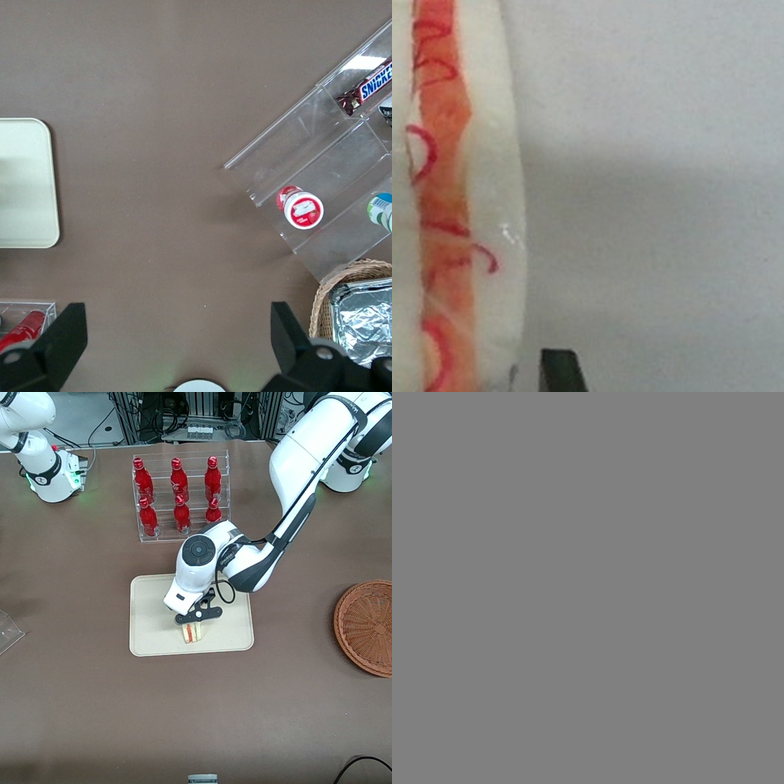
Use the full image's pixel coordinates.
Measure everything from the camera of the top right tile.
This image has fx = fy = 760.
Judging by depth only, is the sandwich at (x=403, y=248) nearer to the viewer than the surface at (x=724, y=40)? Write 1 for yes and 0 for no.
1

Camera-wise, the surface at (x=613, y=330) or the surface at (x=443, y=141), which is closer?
The surface at (x=443, y=141) is the nearer one.

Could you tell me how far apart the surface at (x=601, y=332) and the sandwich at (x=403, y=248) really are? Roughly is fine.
About 102 millimetres apart.

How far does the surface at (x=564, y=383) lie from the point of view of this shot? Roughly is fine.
It's about 141 millimetres away.

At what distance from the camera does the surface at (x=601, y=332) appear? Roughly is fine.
It's 229 millimetres away.

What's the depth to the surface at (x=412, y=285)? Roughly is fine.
Looks like 138 millimetres.

